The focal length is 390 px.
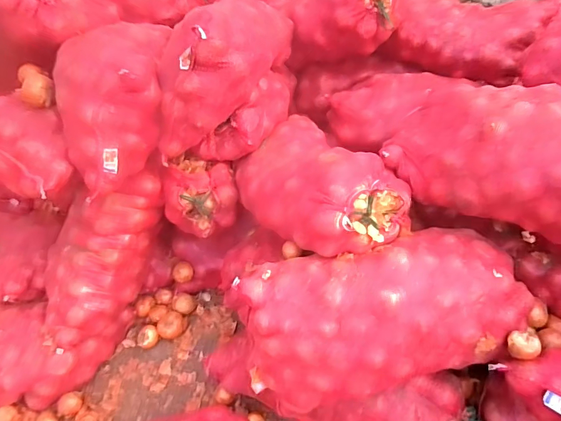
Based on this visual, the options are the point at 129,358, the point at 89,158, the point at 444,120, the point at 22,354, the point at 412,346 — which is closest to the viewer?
the point at 412,346

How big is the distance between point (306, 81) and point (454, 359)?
136.7 cm

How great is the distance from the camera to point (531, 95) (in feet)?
3.205

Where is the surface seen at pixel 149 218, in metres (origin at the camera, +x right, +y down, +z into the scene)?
(-0.474, 0.031, 1.492)

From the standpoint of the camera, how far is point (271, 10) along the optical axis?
61.68 inches

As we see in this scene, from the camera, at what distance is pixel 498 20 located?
1.442m

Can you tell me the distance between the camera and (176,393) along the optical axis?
1.471 m

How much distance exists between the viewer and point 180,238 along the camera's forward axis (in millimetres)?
1675

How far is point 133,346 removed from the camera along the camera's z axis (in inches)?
63.54

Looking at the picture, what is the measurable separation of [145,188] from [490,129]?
3.648 feet

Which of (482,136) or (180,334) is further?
(180,334)

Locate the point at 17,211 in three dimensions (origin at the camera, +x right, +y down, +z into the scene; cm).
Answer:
(-111.4, 0.3, 179.7)

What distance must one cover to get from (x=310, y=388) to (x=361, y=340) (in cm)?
19.4

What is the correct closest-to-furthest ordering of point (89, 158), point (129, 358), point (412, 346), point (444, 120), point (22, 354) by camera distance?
point (412, 346), point (444, 120), point (89, 158), point (22, 354), point (129, 358)

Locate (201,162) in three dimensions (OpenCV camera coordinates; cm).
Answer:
(-28.6, -17.7, 147.6)

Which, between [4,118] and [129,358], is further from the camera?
[129,358]

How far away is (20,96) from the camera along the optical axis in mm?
1292

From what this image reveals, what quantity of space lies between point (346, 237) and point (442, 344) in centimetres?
37.1

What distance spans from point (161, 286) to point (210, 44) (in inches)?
39.81

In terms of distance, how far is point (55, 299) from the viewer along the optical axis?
1.461 meters

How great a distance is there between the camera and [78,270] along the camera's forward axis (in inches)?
56.54

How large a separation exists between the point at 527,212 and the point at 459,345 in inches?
15.25

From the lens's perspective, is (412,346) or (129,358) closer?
(412,346)
